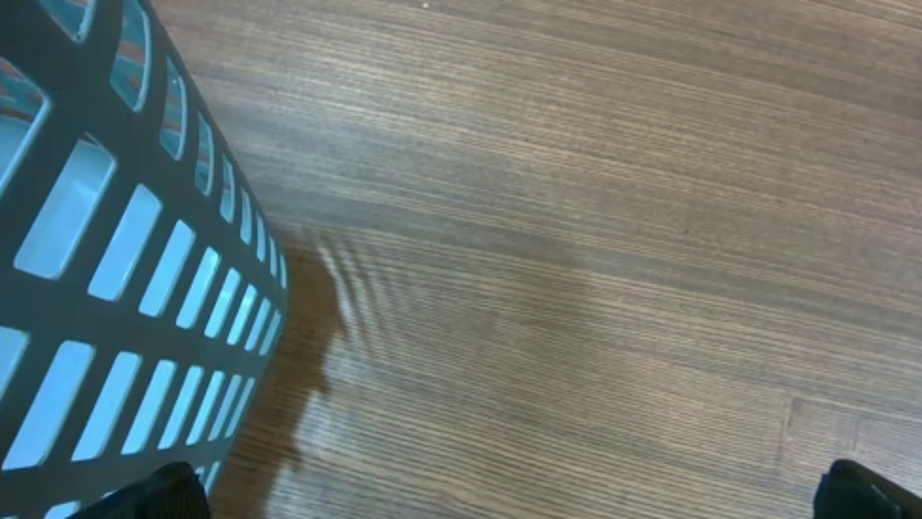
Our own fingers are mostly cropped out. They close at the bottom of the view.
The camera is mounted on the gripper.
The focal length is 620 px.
Would you say the grey slotted basket located at (158, 343) is less than 5.8 cm from the gripper's fingertips?
No.
